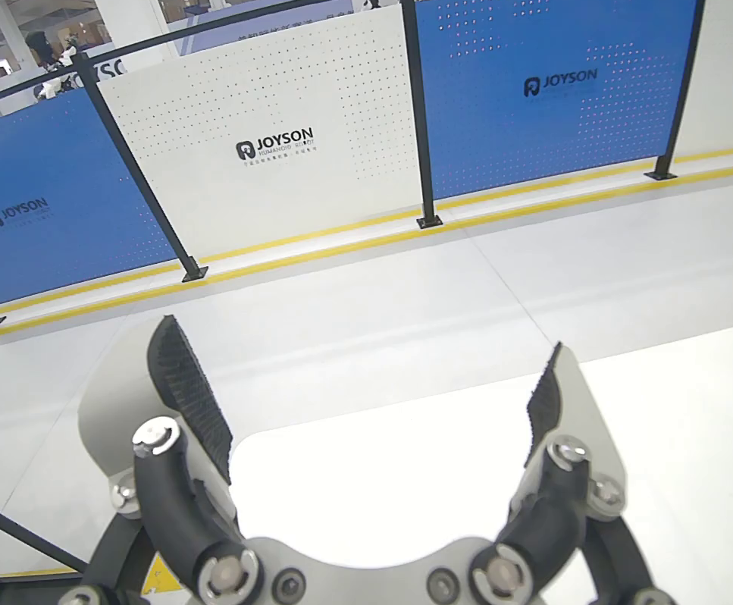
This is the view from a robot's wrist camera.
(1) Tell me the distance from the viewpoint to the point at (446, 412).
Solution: approximately 1.4 feet
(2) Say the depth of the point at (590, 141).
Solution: approximately 6.6 feet
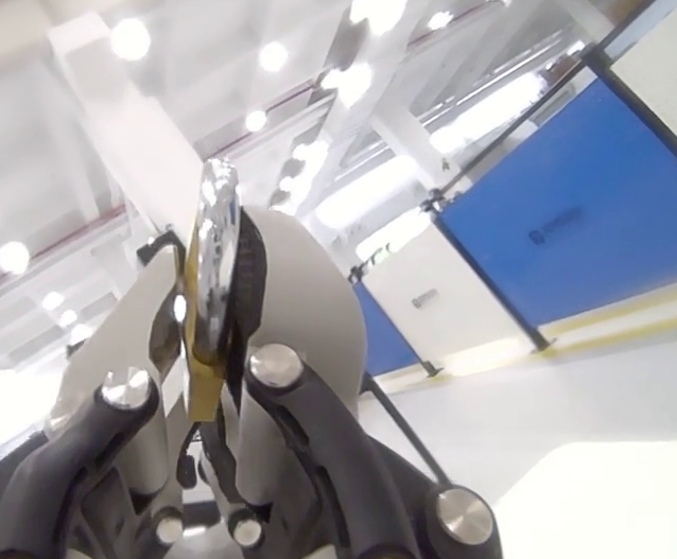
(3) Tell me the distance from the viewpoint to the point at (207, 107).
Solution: approximately 13.3 feet
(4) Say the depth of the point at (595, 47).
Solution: approximately 7.9 feet
